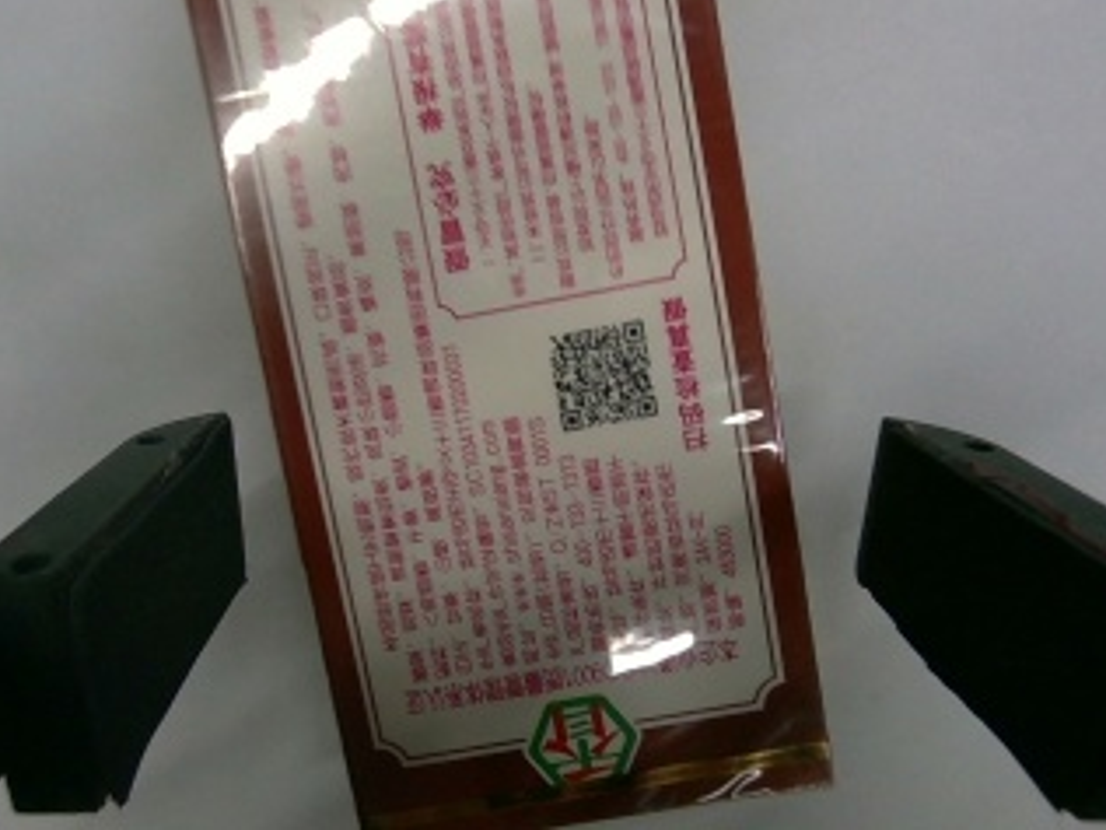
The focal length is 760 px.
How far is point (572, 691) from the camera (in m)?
0.090
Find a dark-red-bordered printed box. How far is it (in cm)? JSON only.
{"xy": [477, 138], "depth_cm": 8.6}
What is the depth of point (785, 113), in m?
0.110
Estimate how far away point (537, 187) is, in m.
0.087
